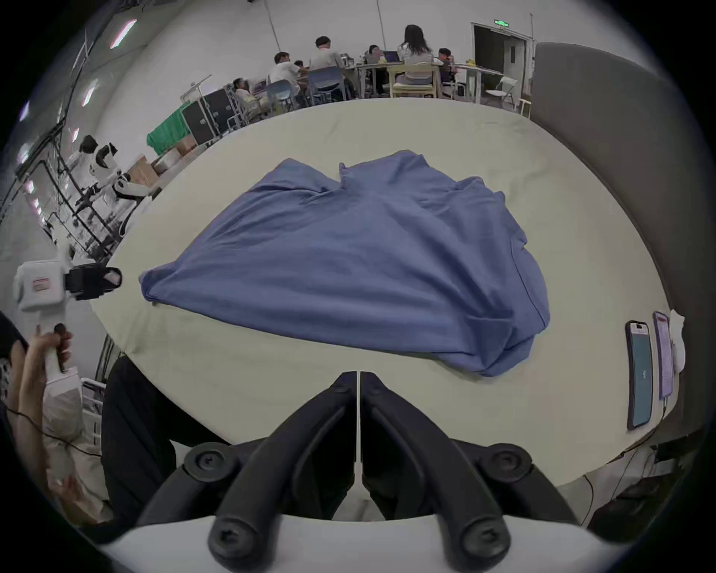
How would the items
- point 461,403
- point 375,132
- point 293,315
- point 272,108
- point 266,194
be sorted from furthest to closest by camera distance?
point 272,108, point 375,132, point 266,194, point 293,315, point 461,403

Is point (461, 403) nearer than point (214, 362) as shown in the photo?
Yes

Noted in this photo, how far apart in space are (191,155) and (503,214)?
7311mm

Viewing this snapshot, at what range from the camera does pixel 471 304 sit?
0.657 feet

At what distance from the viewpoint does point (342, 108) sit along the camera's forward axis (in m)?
0.796

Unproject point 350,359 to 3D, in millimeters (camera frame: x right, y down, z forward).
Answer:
(-7, 71, 198)

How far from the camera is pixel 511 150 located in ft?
1.294

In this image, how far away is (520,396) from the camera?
14.7 centimetres

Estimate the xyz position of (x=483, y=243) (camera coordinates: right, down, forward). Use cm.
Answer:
(15.7, -5.5, 23.3)

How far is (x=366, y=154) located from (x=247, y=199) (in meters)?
0.283

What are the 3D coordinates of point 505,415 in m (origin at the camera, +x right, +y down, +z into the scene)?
(0.136, 0.119, 0.142)

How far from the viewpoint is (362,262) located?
0.820 feet

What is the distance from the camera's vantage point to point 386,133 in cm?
49.5

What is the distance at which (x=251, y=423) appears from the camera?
17.2cm

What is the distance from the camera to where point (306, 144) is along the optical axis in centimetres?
53.2

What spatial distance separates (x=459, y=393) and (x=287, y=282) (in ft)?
0.737

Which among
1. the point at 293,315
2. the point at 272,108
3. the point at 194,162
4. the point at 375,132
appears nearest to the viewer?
the point at 293,315

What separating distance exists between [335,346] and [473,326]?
14.1 cm

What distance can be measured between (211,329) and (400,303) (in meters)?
0.246

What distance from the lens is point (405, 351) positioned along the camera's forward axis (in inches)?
7.70

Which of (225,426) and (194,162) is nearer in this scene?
(225,426)

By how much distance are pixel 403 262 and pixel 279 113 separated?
4.362 m

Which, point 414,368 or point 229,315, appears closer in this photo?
point 414,368
